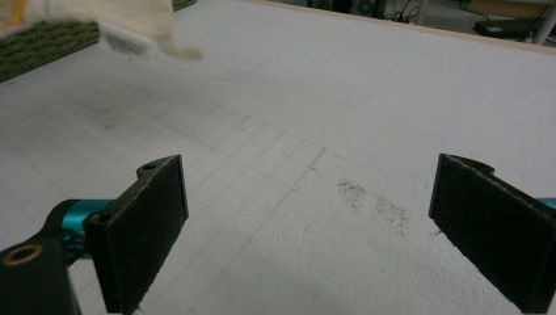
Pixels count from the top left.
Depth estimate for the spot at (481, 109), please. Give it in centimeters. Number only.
25.0
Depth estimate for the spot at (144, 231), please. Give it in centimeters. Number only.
7.6
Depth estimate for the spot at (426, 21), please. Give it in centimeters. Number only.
203.8
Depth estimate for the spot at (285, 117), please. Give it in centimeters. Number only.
25.9
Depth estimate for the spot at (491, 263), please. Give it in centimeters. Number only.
7.1
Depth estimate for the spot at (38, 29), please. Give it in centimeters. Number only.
35.0
